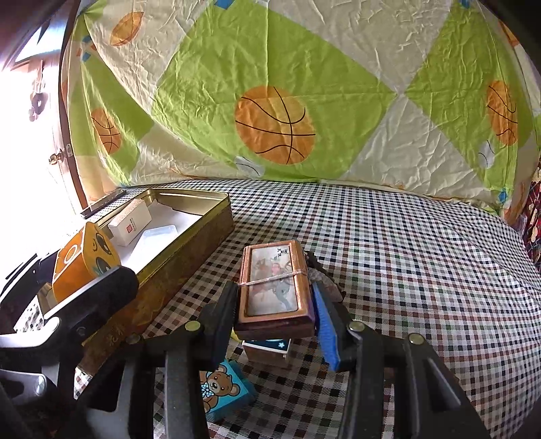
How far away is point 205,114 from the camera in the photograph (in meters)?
0.365

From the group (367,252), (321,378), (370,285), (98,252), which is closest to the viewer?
(98,252)

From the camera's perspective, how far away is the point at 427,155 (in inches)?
12.08

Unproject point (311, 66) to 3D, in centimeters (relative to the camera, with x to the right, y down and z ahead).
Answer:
(6.8, -29.4, 27.7)

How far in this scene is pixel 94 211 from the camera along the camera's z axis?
413mm

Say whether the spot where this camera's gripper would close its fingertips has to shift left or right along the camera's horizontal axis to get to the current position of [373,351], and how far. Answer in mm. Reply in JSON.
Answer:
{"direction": "right", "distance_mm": 35}

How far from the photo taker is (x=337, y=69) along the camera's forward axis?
10.59 inches

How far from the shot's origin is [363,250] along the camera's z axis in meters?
0.243

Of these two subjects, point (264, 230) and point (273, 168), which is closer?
point (264, 230)

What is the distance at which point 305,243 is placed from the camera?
0.264 meters

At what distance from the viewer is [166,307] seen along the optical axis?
184 millimetres

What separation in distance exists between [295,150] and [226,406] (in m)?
0.393

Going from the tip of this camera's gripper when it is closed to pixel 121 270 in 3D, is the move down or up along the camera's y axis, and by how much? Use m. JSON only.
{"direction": "up", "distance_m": 0.020}

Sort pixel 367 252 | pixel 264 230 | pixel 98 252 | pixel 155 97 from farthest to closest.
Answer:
pixel 155 97 → pixel 264 230 → pixel 367 252 → pixel 98 252

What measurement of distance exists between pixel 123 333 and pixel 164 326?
0.043 metres

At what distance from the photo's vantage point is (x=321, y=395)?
0.367ft

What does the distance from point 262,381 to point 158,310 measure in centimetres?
12.3

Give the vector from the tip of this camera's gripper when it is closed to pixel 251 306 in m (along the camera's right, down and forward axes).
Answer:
(-0.012, 0.002, -0.024)

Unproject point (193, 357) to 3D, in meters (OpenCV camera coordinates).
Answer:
(-0.029, 0.045, 0.061)

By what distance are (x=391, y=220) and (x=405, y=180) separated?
0.129m

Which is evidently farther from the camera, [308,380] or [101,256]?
[308,380]

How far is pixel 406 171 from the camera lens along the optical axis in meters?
0.340

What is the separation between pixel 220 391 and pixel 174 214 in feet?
1.009

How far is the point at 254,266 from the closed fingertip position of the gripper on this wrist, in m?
0.020

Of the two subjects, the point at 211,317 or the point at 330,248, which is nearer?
the point at 211,317

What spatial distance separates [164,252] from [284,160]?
0.976 feet

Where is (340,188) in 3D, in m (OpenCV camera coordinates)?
(0.140, -0.091, 0.408)
